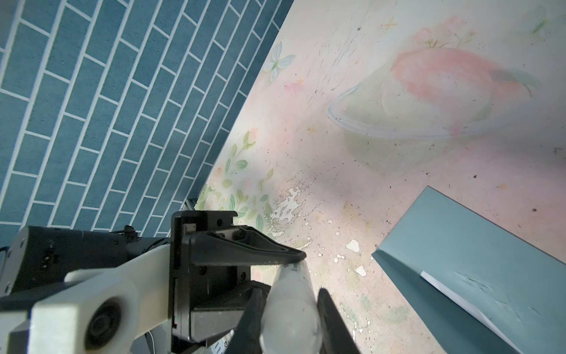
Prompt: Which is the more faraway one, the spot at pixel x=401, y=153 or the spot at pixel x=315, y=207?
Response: the spot at pixel x=315, y=207

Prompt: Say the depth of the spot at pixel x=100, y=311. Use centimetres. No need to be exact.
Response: roughly 9 centimeters

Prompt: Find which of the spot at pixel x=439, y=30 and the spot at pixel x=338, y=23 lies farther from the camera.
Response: the spot at pixel x=338, y=23

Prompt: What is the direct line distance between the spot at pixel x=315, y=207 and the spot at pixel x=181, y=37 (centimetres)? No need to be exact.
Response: roughly 51 centimeters

